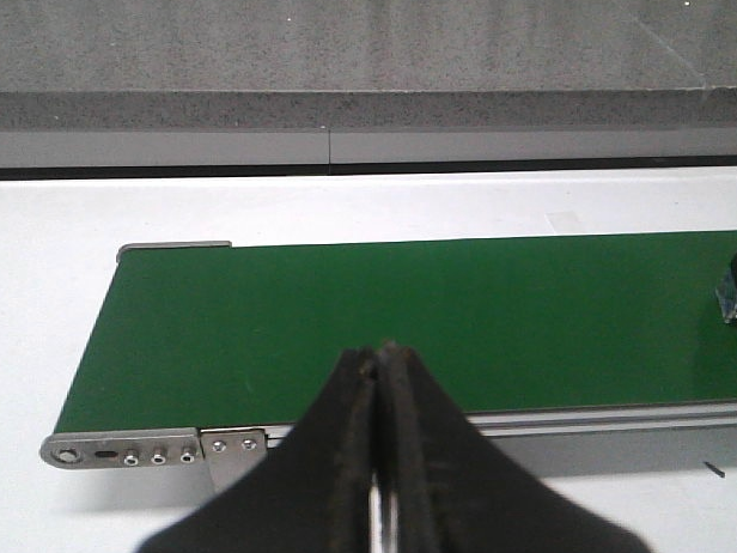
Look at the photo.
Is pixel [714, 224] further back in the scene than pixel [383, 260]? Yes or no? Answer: yes
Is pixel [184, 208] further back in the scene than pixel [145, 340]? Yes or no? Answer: yes
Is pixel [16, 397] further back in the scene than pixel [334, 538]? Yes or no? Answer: yes
